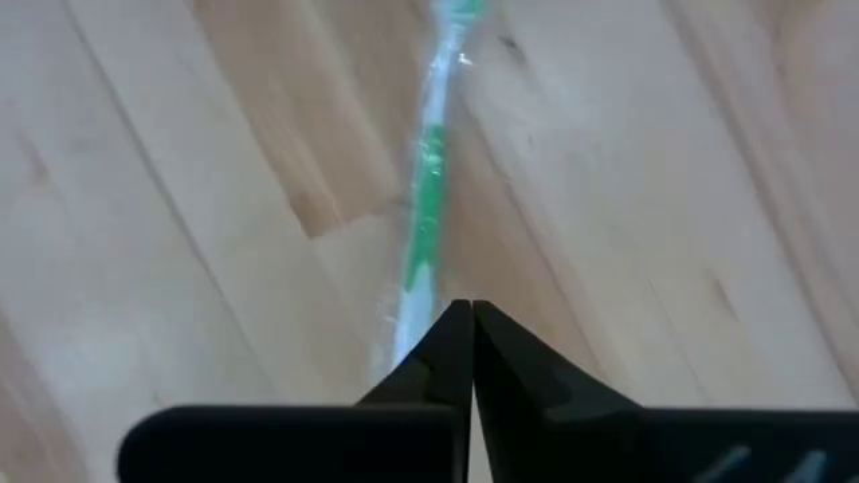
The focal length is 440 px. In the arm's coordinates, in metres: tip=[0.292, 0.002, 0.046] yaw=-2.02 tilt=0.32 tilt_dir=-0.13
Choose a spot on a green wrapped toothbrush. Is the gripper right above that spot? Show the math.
Green wrapped toothbrush: at (428, 220)
Where the gripper would land: (472, 284)
Offset right in the image ≈ -0.016 m
Offset up in the image ≈ 0.024 m
Image right, in the arm's axes = (cos(yaw), sin(yaw)) = (cos(-2.02), sin(-2.02)) = (-0.434, -0.901)
Image up, in the arm's axes = (-sin(yaw), cos(yaw)) = (0.901, -0.434)
Move = offset right × image right + offset up × image up = -0.016 × (-0.434, -0.901) + 0.024 × (0.901, -0.434) = (0.029, 0.004) m
New position = tip + move = (0.292, 0.002) + (0.029, 0.004) = (0.321, 0.006) m
Length of the move = √(0.029² + 0.004²) = 0.029 m
Lined up (within 0.02 m)? 0.029 ≥ 0.02, so no
